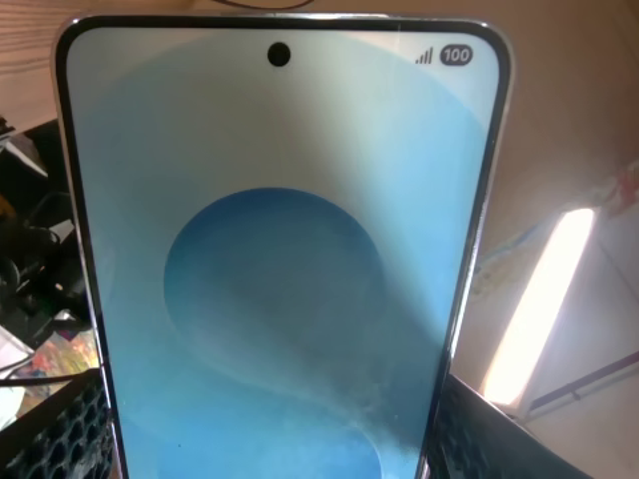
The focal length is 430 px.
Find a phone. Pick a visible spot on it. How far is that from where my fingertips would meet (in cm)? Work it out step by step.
Where the fingertips would meet: pixel (268, 393), depth ≈ 9.5 cm
Phone: pixel (281, 135), depth ≈ 6.9 cm
Ahead = object depth − fingertip depth = 6.9 − 9.5 = -2.6 cm
Right of the fingertips ≈ 0.2 cm
Down from the fingertips ≈ -5.1 cm
Straight-line distance = √(ahead² + right² + down²) = √((-2.6)² + 0.2² + (-5.1)²) = 5.7 cm
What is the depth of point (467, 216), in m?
0.073
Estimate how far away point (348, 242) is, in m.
0.075
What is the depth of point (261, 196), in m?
0.072
